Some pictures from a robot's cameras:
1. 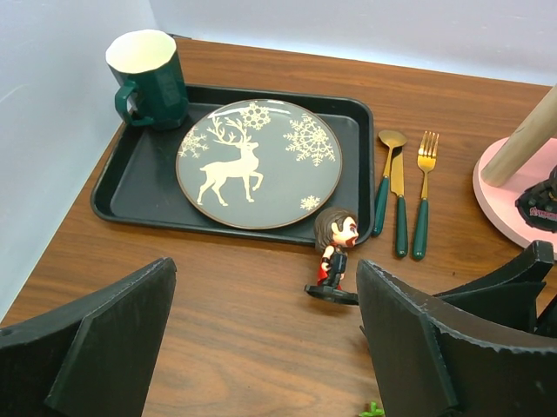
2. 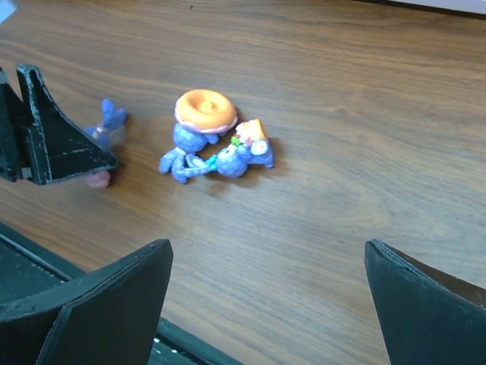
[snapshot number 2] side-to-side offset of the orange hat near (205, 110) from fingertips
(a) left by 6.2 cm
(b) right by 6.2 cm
a
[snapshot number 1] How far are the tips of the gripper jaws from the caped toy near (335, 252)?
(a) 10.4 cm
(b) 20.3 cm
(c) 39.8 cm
b
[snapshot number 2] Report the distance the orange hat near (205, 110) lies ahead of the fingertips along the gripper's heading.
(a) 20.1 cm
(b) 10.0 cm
a
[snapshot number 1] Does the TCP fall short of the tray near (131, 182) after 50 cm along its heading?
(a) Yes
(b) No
b
